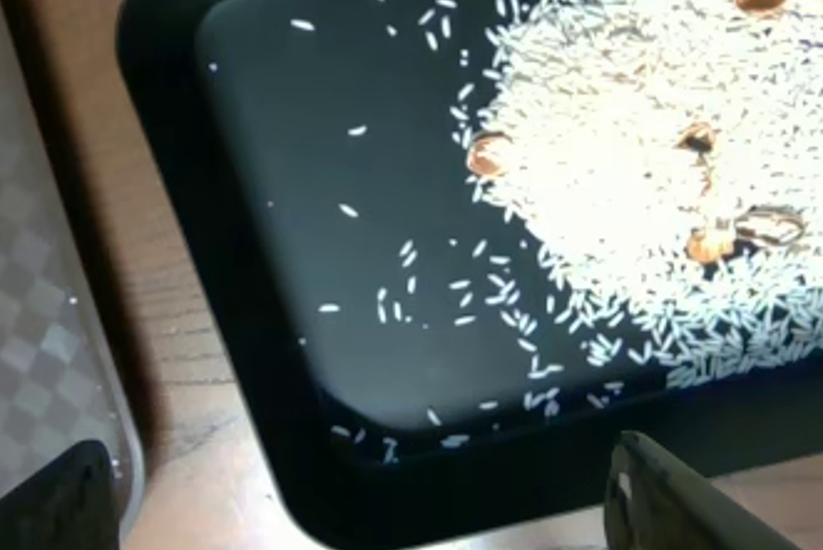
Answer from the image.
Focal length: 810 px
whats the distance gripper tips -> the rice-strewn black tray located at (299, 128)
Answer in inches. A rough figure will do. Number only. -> 7
